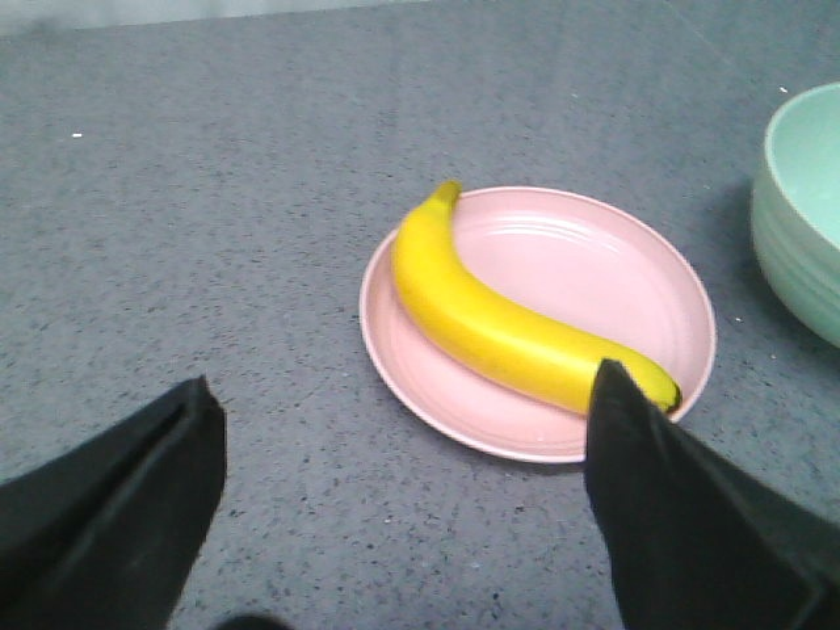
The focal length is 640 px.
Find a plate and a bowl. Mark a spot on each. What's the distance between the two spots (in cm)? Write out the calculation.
Plate: pixel (570, 256), depth ~ 41.4 cm
Bowl: pixel (794, 219), depth ~ 31.6 cm
Difference across the image ~ 8.7 cm
Depth difference = 41.4 - 31.6 = 9.8 cm
Distance = sqrt(difference across the image**2 + depth difference**2) = sqrt(8.7**2 + 9.8**2) = 13.1 cm
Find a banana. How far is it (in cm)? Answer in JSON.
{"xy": [526, 351], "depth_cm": 32.6}
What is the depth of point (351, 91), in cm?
55.4
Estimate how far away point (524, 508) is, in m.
0.313
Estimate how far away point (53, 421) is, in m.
0.343
